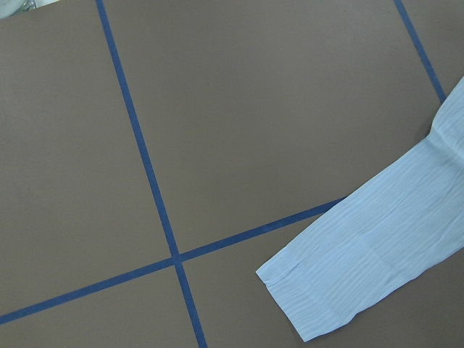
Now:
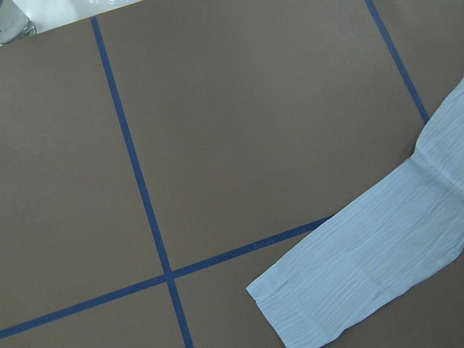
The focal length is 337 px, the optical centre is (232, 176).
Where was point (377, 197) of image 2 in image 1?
[391, 179]
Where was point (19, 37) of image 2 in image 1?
[18, 12]
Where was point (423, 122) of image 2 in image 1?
[440, 101]
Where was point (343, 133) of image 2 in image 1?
[356, 113]
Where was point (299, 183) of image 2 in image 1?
[311, 164]
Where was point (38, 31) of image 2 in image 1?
[37, 6]
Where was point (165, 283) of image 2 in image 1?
[173, 267]
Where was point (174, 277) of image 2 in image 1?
[182, 260]
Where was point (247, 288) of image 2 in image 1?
[257, 271]
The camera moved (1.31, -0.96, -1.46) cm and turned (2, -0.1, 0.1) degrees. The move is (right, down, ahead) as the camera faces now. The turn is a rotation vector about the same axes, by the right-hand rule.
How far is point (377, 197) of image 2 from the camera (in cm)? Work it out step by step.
Same point in image 1: (391, 179)
Lens distortion: small
Corrected for the turn = (391, 179) rotated by (-2, 0.1, -0.1) degrees = (392, 191)
Shift in x = 392 - 377 = 15 px
Pixels from centre = 392 - 232 = 160 px
Depth = (focal length * move right - pixels from centre * move ahead) / shift = (337 * 1.31 - 160 * (-1.46)) / 15 = (441.47 - (-233.6)) / 15 = 675.07 / 15 = 45.0 cm
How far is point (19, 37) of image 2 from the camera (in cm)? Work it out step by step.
Same point in image 1: (18, 12)
Lens distortion: small
Corrected for the turn = (18, 12) rotated by (-2, 0.1, -0.1) degrees = (22, 27)
Shift in y = 27 - 37 = -10 px
Pixels from centre = 27 - 176 = -149 px
Depth = (focal length * move down - pixels from centre * move ahead) / shift = (337 * (-0.96) - (-149) * (-1.46)) / (-10) = (-323.52 - 217.54) / (-10) = -541.06 / (-10) = 54.1 cm
